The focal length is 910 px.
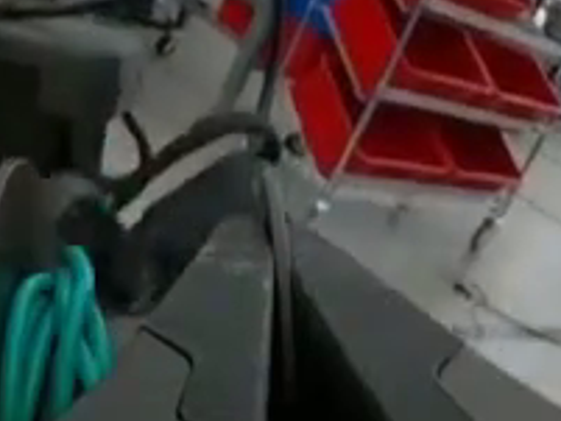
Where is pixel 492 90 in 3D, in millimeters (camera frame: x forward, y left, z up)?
(3320, -756, 440)

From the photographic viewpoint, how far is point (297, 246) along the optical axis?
0.099 metres

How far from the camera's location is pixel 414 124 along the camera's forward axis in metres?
3.332

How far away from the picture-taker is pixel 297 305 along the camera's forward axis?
3.51 inches

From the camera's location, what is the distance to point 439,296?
127.54 inches

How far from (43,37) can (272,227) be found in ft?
0.801

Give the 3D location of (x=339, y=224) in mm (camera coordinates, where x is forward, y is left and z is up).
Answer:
(3413, -206, -44)

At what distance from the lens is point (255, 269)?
0.301 ft

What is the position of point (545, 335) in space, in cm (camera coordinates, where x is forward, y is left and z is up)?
(334.7, -91.8, -42.9)

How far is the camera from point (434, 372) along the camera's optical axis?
7.2cm

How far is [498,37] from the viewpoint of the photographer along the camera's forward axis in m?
3.287

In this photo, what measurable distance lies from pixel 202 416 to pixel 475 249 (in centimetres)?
389.0

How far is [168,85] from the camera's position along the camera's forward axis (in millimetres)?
3879

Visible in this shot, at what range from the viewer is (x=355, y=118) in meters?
3.053
